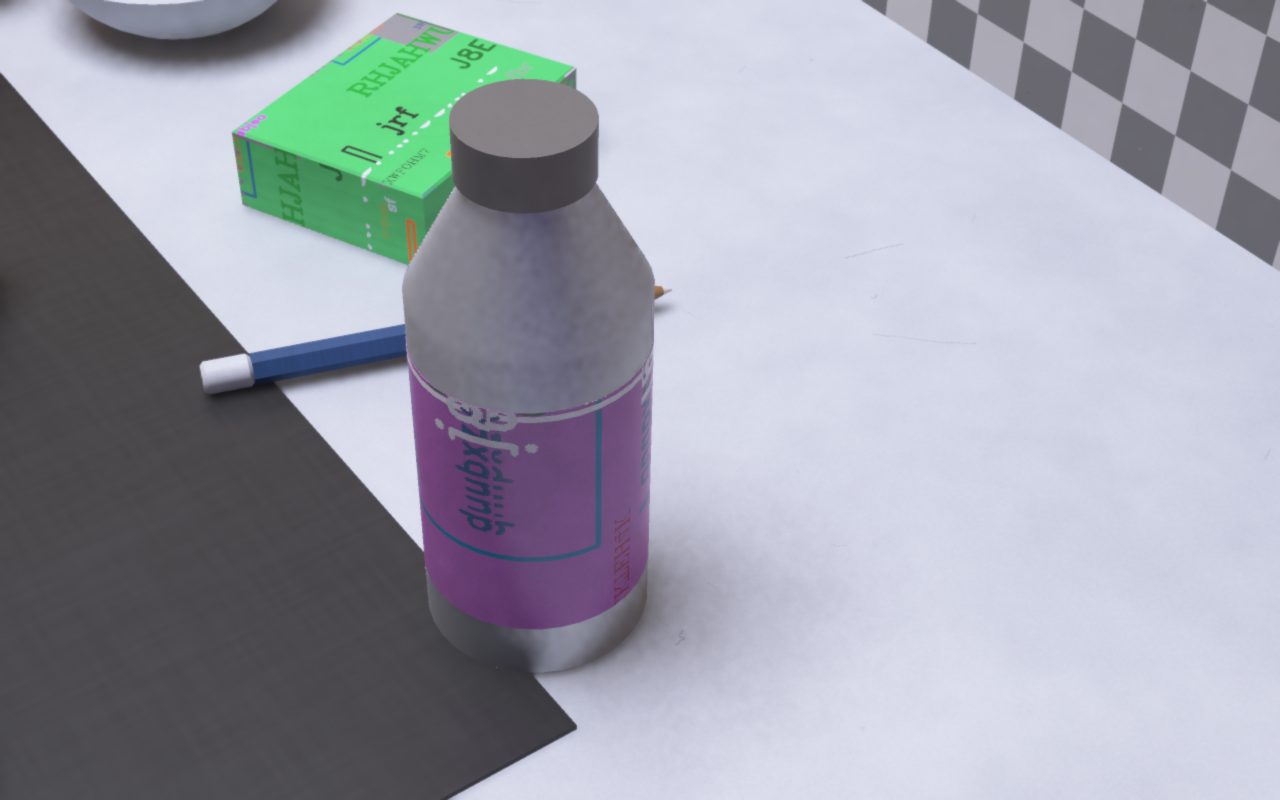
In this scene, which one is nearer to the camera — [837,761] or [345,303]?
[837,761]

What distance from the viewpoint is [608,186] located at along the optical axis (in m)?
0.597

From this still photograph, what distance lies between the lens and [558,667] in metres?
0.437

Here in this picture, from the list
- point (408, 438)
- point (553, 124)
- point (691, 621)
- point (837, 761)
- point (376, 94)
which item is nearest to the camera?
point (553, 124)

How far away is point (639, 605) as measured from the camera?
1.465 ft

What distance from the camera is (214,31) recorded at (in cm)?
65.4

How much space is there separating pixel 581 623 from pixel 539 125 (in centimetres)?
12.4

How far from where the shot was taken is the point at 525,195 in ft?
1.194

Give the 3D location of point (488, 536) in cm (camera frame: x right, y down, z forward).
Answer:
(-3.4, 3.0, 41.0)

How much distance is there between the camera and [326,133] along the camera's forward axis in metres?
0.566

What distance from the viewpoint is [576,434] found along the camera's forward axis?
391 mm

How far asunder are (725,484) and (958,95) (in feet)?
0.719

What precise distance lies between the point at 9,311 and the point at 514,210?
0.774 ft

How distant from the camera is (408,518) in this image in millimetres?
478

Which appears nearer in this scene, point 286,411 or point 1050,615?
point 1050,615

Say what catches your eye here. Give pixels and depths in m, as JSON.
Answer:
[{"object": "box", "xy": [374, 134], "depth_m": 0.566}]

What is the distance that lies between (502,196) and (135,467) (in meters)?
0.174

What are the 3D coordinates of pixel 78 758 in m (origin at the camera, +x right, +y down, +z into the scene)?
(-0.126, 0.081, 0.415)
